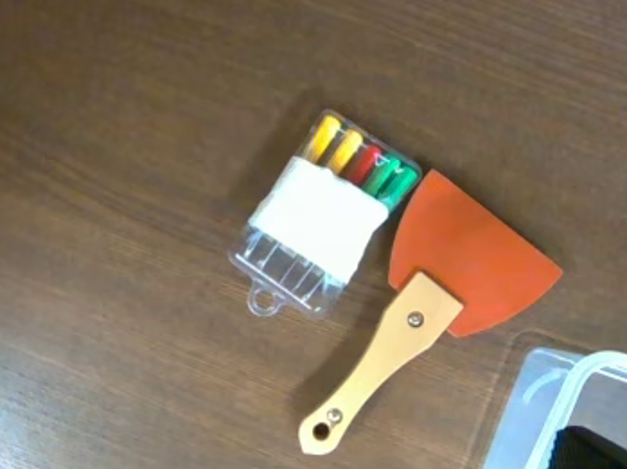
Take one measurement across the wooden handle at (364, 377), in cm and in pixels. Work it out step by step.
Real span ≈ 12.8 cm
Endpoints: (302, 450), (440, 289)
Span in pixels = √((440 - 302)² + (450 - 289)²) = 212 px
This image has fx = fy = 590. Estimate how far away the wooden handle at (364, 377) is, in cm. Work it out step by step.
Distance from the camera = focal length · real span / span in pixels = 590 · 12.8 / 212 = 35.6 cm
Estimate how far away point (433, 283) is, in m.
0.348
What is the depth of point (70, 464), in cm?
38.6
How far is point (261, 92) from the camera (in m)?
0.378
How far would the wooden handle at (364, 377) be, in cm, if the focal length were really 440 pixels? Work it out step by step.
Distance from the camera = focal length · real span / span in pixels = 440 · 12.8 / 212 = 26.6 cm
